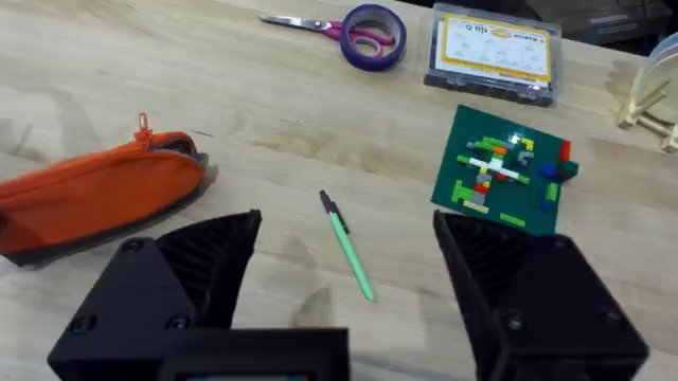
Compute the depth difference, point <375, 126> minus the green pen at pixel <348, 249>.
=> It's 3.1 inches deeper.
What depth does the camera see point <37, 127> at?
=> Close to 19.7 inches.
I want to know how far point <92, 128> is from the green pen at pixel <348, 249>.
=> My estimate is 14.5 inches.
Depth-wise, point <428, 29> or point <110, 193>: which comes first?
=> It's point <110, 193>.
